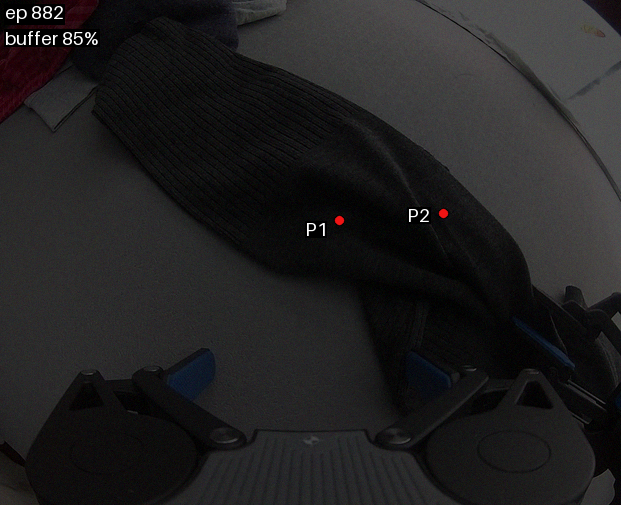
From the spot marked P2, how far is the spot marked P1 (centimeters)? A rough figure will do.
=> 6 cm
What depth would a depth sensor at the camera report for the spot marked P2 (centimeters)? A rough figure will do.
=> 15 cm
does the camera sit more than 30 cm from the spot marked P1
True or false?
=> false
